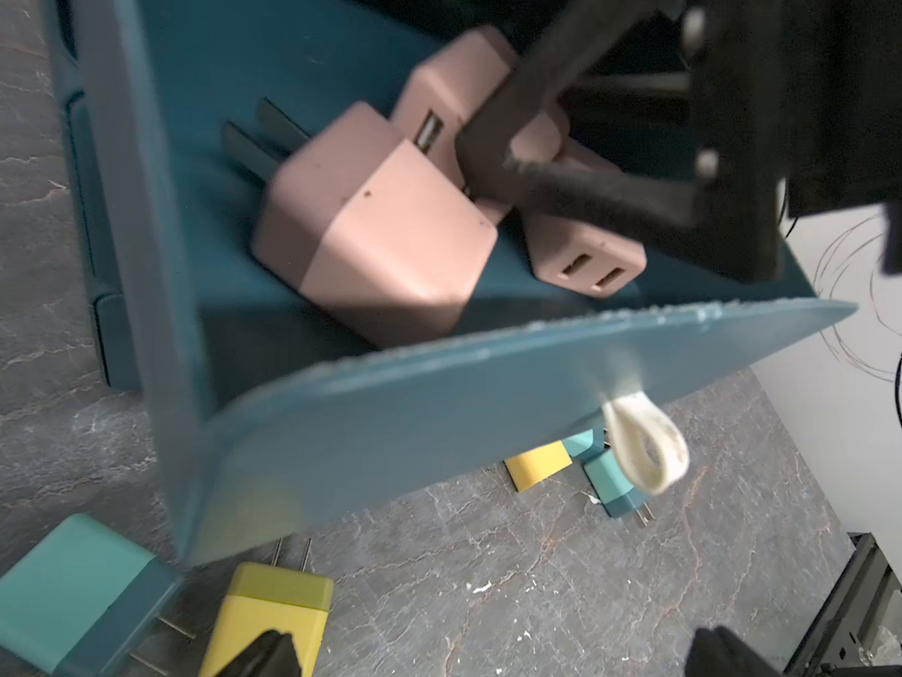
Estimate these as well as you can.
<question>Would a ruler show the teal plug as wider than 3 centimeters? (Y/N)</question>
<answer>Y</answer>
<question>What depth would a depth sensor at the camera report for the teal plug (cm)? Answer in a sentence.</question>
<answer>The distance from the camera to the teal plug is 15.5 centimeters.</answer>
